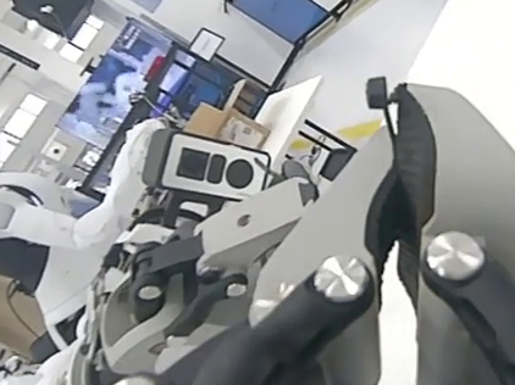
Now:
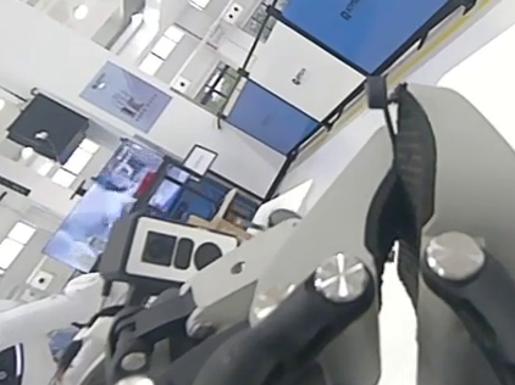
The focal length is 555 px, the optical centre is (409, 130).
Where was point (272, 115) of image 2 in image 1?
[280, 1]
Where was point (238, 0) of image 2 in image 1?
out of view
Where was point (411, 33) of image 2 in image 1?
out of view
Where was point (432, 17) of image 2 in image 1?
out of view
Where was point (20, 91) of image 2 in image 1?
out of view
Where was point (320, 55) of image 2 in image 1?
out of view
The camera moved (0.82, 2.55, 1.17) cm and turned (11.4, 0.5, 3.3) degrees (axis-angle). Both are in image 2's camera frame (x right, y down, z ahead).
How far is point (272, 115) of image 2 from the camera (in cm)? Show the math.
Same point in image 1: (280, 1)
Lens distortion: small
With the camera's turn undone = (280, 1) rotated by (-11.4, -0.5, -3.3) degrees = (274, 121)
Disparity in y = 121 - 115 = 6 px, too small to triangulate
Depth by eye ~ 475.6 cm
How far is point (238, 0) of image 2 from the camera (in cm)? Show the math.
Same point in image 1: out of view, so can't triangulate
Depth by eye ~ 689.9 cm
